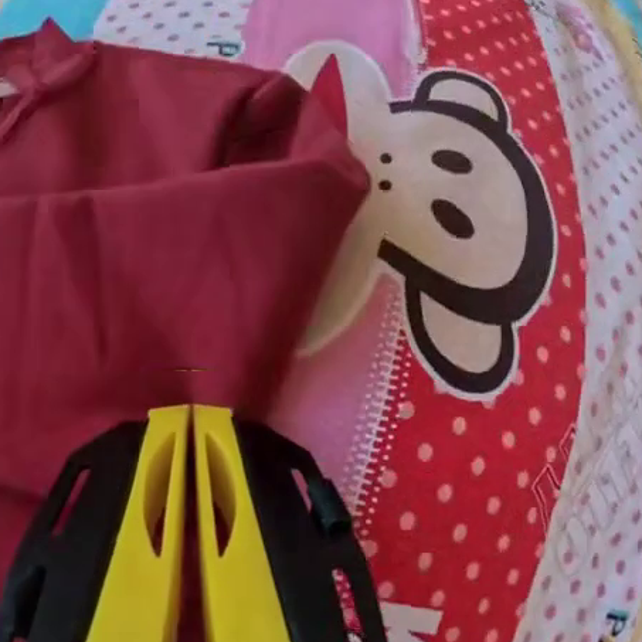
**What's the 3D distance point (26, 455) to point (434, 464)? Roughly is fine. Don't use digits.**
Seven inches.

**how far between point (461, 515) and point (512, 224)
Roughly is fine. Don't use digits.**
Six inches.

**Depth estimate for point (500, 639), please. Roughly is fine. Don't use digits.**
Six inches.

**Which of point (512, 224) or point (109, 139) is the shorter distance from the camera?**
Point (109, 139).

